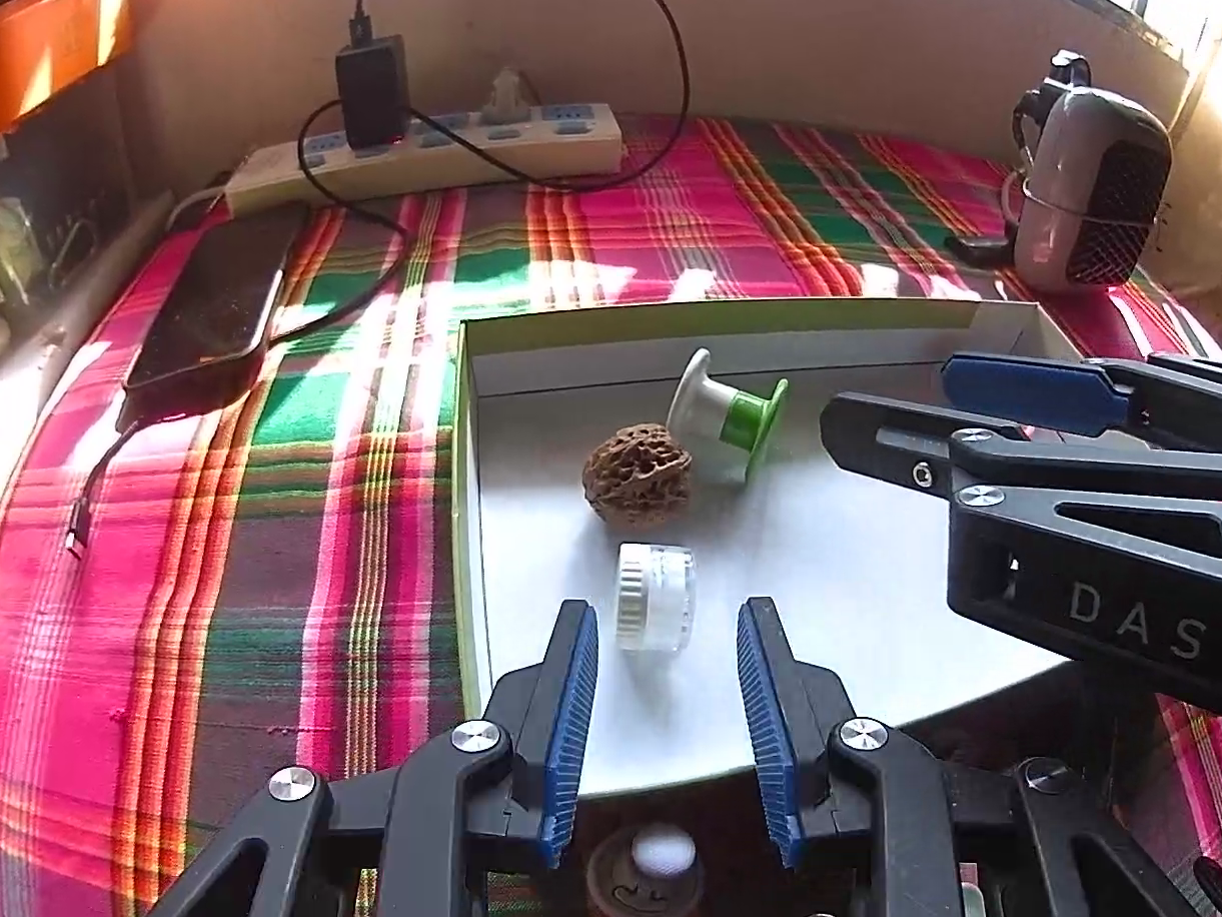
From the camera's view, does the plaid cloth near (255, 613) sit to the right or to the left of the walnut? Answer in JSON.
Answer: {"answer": "left"}
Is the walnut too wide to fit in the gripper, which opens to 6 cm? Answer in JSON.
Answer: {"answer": false}
